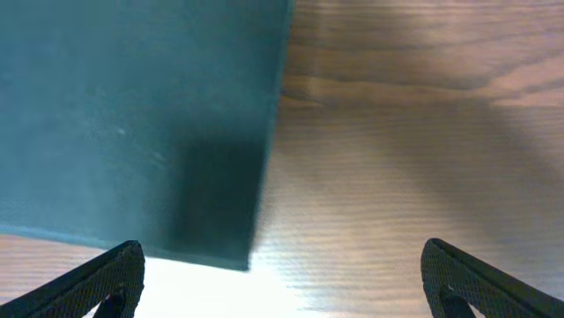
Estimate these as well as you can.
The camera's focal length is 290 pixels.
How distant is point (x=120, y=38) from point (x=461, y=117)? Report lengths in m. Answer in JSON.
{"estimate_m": 0.242}
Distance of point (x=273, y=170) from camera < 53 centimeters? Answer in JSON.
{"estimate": true}
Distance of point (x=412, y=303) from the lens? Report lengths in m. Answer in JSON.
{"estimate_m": 0.211}
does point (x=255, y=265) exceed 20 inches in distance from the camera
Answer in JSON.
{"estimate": false}
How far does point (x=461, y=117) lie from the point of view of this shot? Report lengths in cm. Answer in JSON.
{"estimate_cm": 22.9}
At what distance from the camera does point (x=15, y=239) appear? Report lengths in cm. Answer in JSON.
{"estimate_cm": 20.4}
